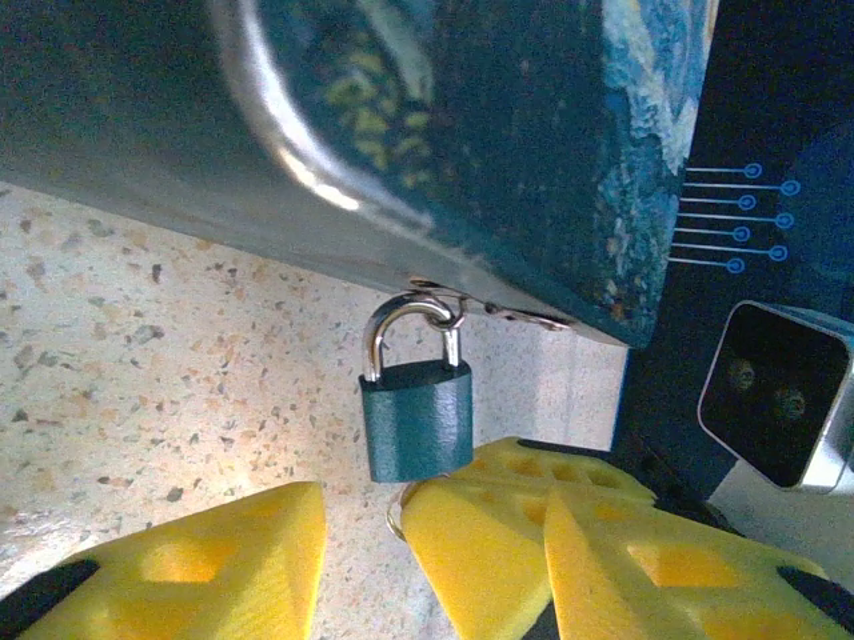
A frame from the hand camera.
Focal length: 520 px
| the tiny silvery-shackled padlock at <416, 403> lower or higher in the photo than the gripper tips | higher |
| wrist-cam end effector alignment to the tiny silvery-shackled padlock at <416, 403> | left by 0.4cm / up by 0.8cm |
